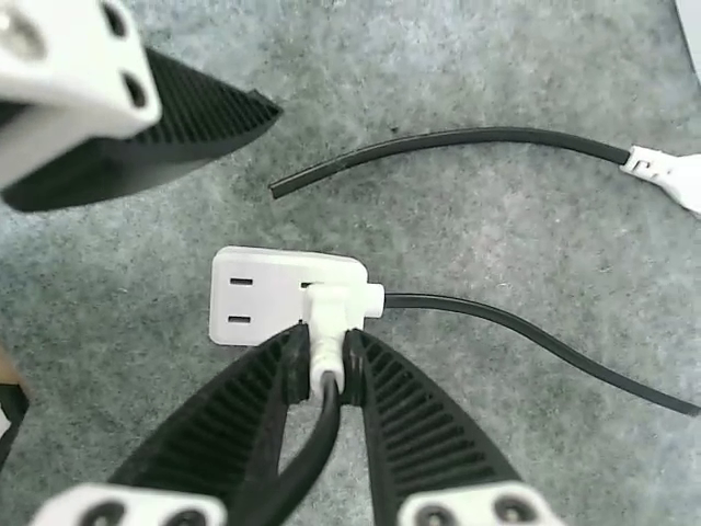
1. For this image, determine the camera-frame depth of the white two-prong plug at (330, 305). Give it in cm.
14.4 cm
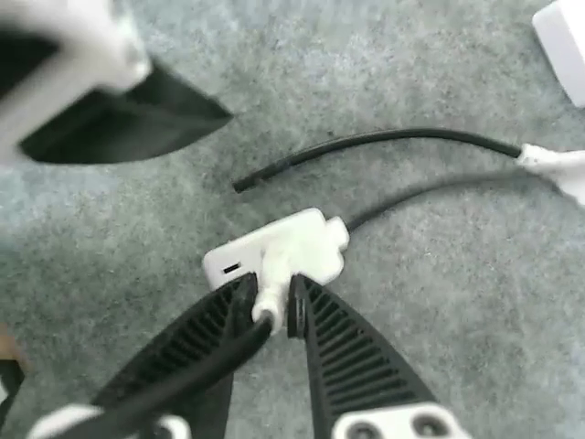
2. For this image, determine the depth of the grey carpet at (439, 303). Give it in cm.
17.7 cm
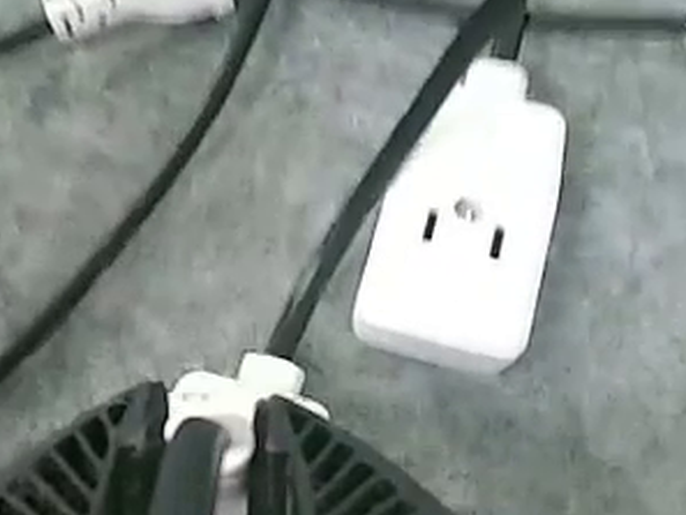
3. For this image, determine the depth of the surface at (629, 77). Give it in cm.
22.0 cm
